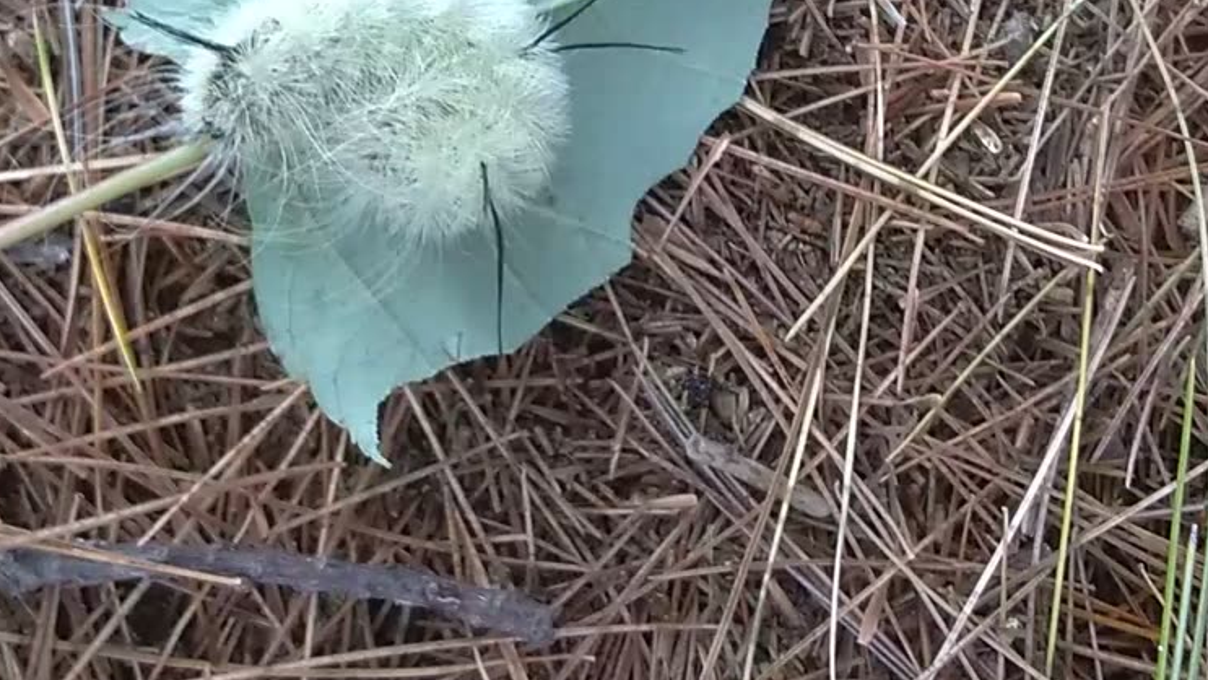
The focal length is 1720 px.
| the ground debris near column 277, row 573 distance from lens | 18.5 centimeters |
| more distant of the surface at column 987, row 374 / the surface at column 449, row 124 | the surface at column 987, row 374 |
| camera range to the white fluffy caterpillar near column 386, row 91 | 17.7 centimeters |
| point-to-point distance the ground debris near column 277, row 573–the white fluffy caterpillar near column 386, row 91 | 5.4 centimeters |
| the surface at column 576, row 453–the surface at column 751, row 373 distance | 2.2 centimeters |
